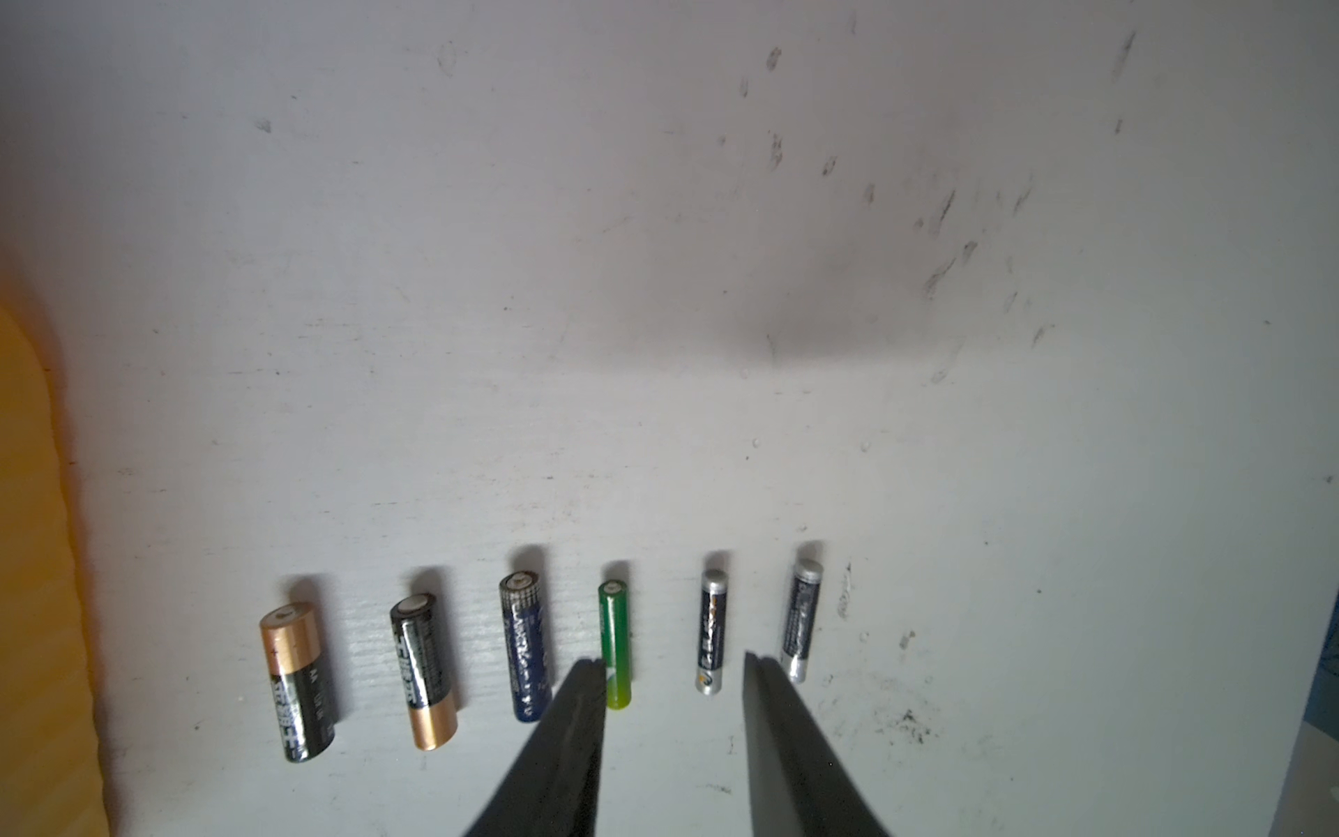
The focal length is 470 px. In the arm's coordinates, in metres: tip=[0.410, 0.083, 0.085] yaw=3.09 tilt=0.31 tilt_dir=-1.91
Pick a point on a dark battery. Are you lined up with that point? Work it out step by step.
Dark battery: at (523, 617)
Spot straight below the gripper: (652, 531)
Error right in the picture ≈ -0.043 m
Error up in the picture ≈ -0.021 m
Picture right, in the arm's axes = (cos(yaw), sin(yaw)) = (cos(3.09), sin(3.09)) = (-0.999, 0.052)
Picture up, in the arm's axes = (-sin(yaw), cos(yaw)) = (-0.052, -0.999)
Move = error right × picture right + error up × picture up = -0.043 × (-0.999, 0.052) + (-0.021) × (-0.052, -0.999) = (0.044, 0.019) m
Target = tip + move = (0.410, 0.083) + (0.044, 0.019) = (0.454, 0.102) m
Distance to move = √(0.044² + 0.019²) = 0.048 m
Lined up (within 0.02 m)? 0.048 ≥ 0.02, so no
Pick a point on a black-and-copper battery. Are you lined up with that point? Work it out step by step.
Black-and-copper battery: at (290, 632)
Spot straight below the gripper: (652, 531)
Error right in the picture ≈ -0.117 m
Error up in the picture ≈ -0.023 m
Picture right, in the arm's axes = (cos(yaw), sin(yaw)) = (cos(3.09), sin(3.09)) = (-0.999, 0.052)
Picture up, in the arm's axes = (-sin(yaw), cos(yaw)) = (-0.052, -0.999)
Move = error right × picture right + error up × picture up = -0.117 × (-0.999, 0.052) + (-0.023) × (-0.052, -0.999) = (0.118, 0.017) m
Target = tip + move = (0.410, 0.083) + (0.118, 0.017) = (0.528, 0.100) m
Distance to move = √(0.118² + 0.017²) = 0.119 m
Lined up (within 0.02 m)? 0.119 ≥ 0.02, so no
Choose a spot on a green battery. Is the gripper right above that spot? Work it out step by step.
Green battery: at (616, 643)
Spot straight below the gripper: (652, 531)
Error right in the picture ≈ -0.013 m
Error up in the picture ≈ -0.035 m
Picture right, in the arm's axes = (cos(yaw), sin(yaw)) = (cos(3.09), sin(3.09)) = (-0.999, 0.052)
Picture up, in the arm's axes = (-sin(yaw), cos(yaw)) = (-0.052, -0.999)
Move = error right × picture right + error up × picture up = -0.013 × (-0.999, 0.052) + (-0.035) × (-0.052, -0.999) = (0.015, 0.034) m
Target = tip + move = (0.410, 0.083) + (0.015, 0.034) = (0.425, 0.117) m
Distance to move = √(0.015² + 0.034²) = 0.037 m
Lined up (within 0.02 m)? 0.037 ≥ 0.02, so no
